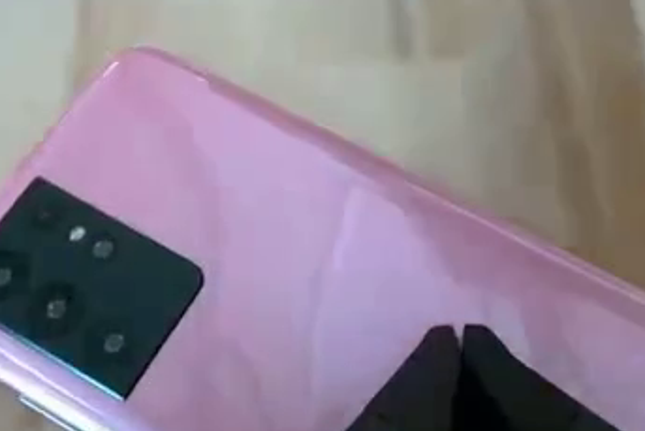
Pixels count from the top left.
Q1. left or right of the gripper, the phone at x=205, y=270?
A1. left

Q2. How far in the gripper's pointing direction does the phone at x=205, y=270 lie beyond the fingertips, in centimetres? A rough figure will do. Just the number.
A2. 1

